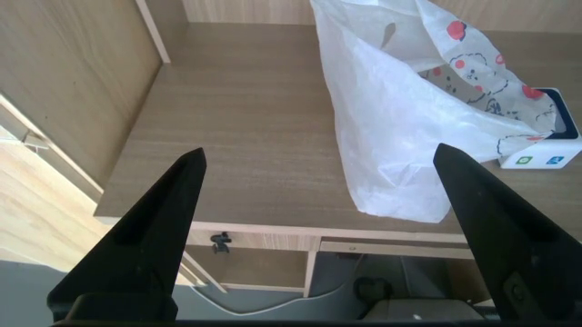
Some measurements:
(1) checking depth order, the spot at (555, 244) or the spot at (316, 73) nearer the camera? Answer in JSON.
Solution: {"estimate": "spot at (555, 244)"}
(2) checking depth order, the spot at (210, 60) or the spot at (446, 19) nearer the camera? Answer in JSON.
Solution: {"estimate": "spot at (446, 19)"}
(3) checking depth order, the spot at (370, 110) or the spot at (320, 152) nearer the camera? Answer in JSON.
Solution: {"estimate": "spot at (370, 110)"}
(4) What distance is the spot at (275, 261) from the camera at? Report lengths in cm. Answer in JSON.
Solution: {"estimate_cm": 96.6}
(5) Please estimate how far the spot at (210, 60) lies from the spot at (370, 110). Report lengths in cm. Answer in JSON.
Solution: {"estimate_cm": 40.3}
